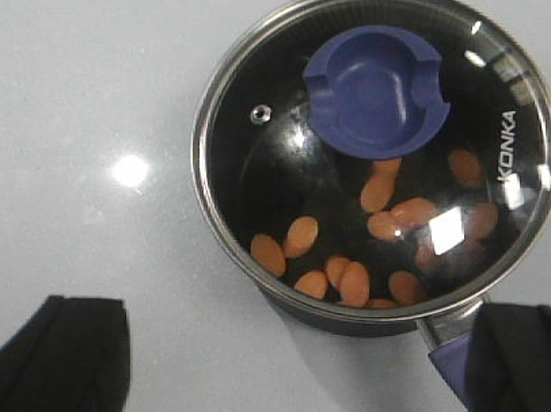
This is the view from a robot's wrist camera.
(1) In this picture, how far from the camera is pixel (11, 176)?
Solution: 42.3 centimeters
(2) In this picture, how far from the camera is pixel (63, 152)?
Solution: 42.6 centimeters
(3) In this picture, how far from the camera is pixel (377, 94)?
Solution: 27.1 centimeters
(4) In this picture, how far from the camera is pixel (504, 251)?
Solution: 29.1 centimeters
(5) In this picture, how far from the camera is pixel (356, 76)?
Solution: 27.4 centimeters
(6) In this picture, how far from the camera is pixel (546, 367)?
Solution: 9.2 centimeters
